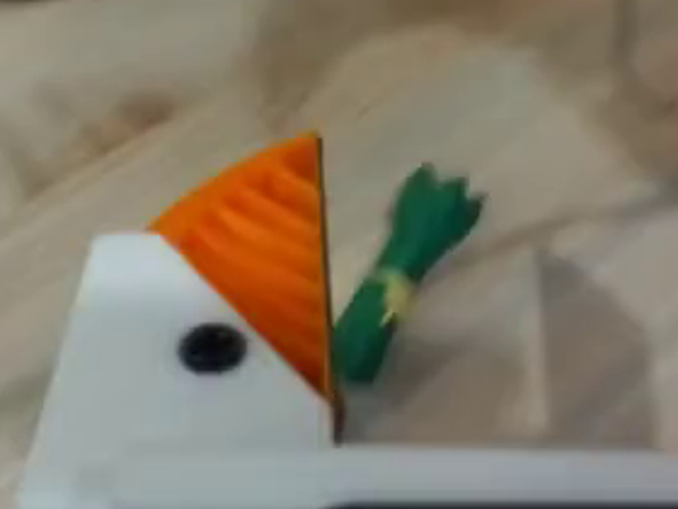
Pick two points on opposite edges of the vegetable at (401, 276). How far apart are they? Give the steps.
True size ≈ 9.4 cm
Endpoints: (346, 387), (452, 177)
Size in the image = sqrt((452 - 346)^2 + (387 - 177)^2) = 235 px
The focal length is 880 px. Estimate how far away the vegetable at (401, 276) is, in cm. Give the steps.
Depth = focal length * true size / size in the image = 880 * 9.4 / 235 = 35.2 cm
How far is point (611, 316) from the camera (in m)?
0.378
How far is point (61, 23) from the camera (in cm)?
40.5
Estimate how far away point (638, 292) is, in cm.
38.2
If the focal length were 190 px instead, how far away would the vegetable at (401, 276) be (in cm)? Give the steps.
Depth = focal length * true size / size in the image = 190 * 9.4 / 235 = 7.6 cm
